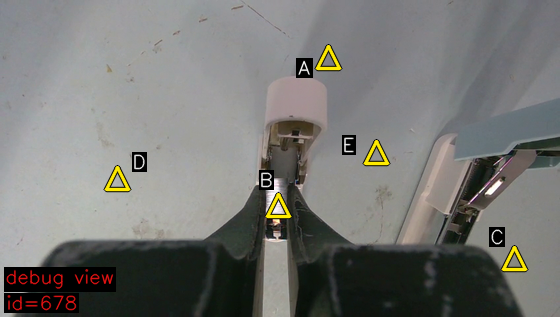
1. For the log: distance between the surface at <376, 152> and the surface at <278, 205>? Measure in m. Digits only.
0.071
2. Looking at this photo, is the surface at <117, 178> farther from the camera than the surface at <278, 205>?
yes
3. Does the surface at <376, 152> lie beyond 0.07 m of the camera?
yes
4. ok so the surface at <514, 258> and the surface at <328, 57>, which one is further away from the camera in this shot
surface at <514, 258>
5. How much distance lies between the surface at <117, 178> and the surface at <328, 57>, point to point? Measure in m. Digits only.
0.141
